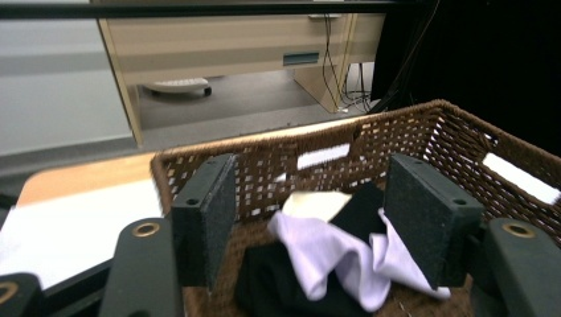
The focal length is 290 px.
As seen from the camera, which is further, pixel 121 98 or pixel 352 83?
pixel 352 83

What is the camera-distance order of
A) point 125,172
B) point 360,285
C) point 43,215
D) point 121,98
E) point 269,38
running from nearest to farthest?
point 360,285
point 43,215
point 125,172
point 121,98
point 269,38

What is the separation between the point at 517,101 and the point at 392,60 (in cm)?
62.4

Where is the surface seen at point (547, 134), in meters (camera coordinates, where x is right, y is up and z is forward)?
(1.017, 0.094, 1.089)

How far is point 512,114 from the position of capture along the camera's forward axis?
118.3 cm

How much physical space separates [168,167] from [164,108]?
1.657 meters

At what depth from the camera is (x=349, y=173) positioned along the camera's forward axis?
38.4 centimetres

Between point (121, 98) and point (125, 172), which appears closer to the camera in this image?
point (125, 172)

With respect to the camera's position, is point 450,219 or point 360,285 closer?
point 450,219

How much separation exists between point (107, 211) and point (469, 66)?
5.002 feet

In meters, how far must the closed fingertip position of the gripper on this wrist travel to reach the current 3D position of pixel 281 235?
0.184

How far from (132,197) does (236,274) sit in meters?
0.186

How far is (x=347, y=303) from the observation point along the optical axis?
0.261m

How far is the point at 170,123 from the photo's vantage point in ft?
5.418

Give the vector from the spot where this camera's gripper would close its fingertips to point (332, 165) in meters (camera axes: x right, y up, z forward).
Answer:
(0.056, -0.002, 0.250)

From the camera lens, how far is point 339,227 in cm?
32.3

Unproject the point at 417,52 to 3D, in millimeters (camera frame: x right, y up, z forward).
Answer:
(672, 525, 1405)

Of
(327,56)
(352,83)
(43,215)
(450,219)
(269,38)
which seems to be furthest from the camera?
(352,83)

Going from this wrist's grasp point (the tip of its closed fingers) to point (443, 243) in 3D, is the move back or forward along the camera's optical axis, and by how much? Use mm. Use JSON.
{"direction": "back", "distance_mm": 41}

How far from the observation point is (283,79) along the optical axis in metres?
2.217

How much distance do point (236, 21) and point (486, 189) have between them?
1.262 m

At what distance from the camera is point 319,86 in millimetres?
1891

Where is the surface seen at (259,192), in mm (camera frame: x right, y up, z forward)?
(-24, -39, 334)

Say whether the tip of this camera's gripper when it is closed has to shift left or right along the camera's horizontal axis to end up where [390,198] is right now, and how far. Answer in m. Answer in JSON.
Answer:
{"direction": "right", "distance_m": 0.029}

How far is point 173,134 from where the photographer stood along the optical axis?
1.567m

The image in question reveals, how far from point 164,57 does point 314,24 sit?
0.755m

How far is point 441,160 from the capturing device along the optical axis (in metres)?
0.412
